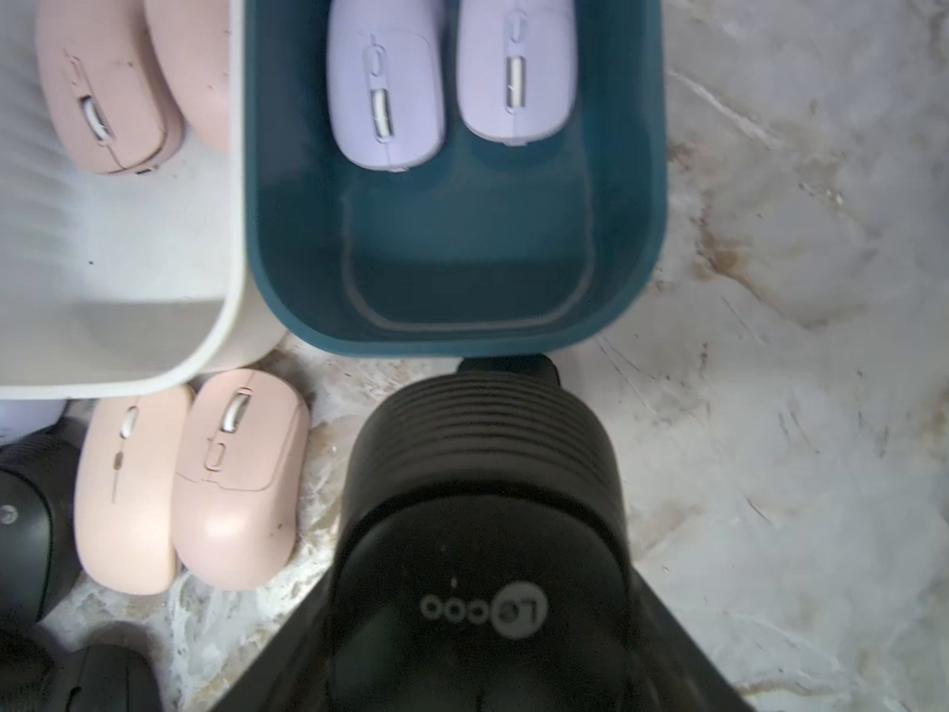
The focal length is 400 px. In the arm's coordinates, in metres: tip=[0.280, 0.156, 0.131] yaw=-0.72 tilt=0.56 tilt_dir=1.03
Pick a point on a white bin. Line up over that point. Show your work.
White bin: at (87, 288)
Going straight down, the gripper lands at: (505, 477)
Gap right in the image ≈ -0.247 m
Gap up in the image ≈ 0.095 m
Image right, in the arm's axes = (cos(yaw), sin(yaw)) = (cos(-0.72), sin(-0.72)) = (0.752, -0.659)
Image up, in the arm's axes = (-sin(yaw), cos(yaw)) = (0.659, 0.752)
Move = gap right × image right + gap up × image up = -0.247 × (0.752, -0.659) + 0.095 × (0.659, 0.752) = (-0.123, 0.234) m
Target = tip + move = (0.280, 0.156) + (-0.123, 0.234) = (0.157, 0.390) m
Length of the move = √((-0.123)² + 0.234²) = 0.264 m
Lined up already (within 0.02 m)? 0.264 ≥ 0.02, so no
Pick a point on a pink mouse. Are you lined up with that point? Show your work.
Pink mouse: at (249, 416)
Going straight down, the gripper lands at: (505, 477)
Gap right in the image ≈ -0.126 m
Gap up in the image ≈ 0.028 m
Image right, in the arm's axes = (cos(yaw), sin(yaw)) = (cos(-0.72), sin(-0.72)) = (0.752, -0.659)
Image up, in the arm's axes = (-sin(yaw), cos(yaw)) = (0.659, 0.752)
Move = gap right × image right + gap up × image up = -0.126 × (0.752, -0.659) + 0.028 × (0.659, 0.752) = (-0.076, 0.104) m
Target = tip + move = (0.280, 0.156) + (-0.076, 0.104) = (0.204, 0.260) m
Length of the move = √((-0.076)² + 0.104²) = 0.129 m
Lined up (within 0.02 m)? 0.129 ≥ 0.02, so no
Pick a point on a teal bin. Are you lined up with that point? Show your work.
Teal bin: at (490, 253)
Going straight down, the gripper lands at: (505, 477)
Gap right in the image ≈ -0.008 m
Gap up in the image ≈ 0.110 m
Image right, in the arm's axes = (cos(yaw), sin(yaw)) = (cos(-0.72), sin(-0.72)) = (0.752, -0.659)
Image up, in the arm's axes = (-sin(yaw), cos(yaw)) = (0.659, 0.752)
Move = gap right × image right + gap up × image up = -0.008 × (0.752, -0.659) + 0.110 × (0.659, 0.752) = (0.066, 0.088) m
Target = tip + move = (0.280, 0.156) + (0.066, 0.088) = (0.346, 0.244) m
Length of the move = √(0.066² + 0.088²) = 0.110 m
Lined up (within 0.02 m)? 0.110 ≥ 0.02, so no
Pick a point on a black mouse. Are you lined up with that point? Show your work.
Black mouse: at (24, 567)
Going straight down, the gripper lands at: (505, 477)
Gap right in the image ≈ -0.248 m
Gap up in the image ≈ -0.046 m
Image right, in the arm's axes = (cos(yaw), sin(yaw)) = (cos(-0.72), sin(-0.72)) = (0.752, -0.659)
Image up, in the arm's axes = (-sin(yaw), cos(yaw)) = (0.659, 0.752)
Move = gap right × image right + gap up × image up = -0.248 × (0.752, -0.659) + (-0.046) × (0.659, 0.752) = (-0.217, 0.129) m
Target = tip + move = (0.280, 0.156) + (-0.217, 0.129) = (0.063, 0.285) m
Length of the move = √((-0.217)² + 0.129²) = 0.252 m
Lined up (within 0.02 m)? 0.252 ≥ 0.02, so no
